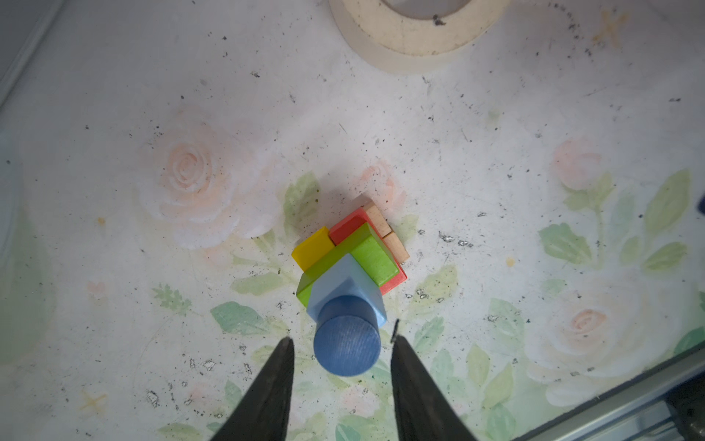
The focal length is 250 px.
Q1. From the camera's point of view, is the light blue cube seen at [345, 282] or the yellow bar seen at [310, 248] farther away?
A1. the yellow bar

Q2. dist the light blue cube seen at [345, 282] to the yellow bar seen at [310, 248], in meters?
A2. 0.065 meters

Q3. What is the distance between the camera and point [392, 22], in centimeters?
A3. 14.4 centimeters

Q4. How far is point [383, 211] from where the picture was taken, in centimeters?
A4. 20.5 centimeters

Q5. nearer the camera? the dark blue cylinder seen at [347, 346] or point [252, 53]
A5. the dark blue cylinder seen at [347, 346]

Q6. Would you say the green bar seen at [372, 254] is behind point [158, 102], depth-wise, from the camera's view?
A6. no

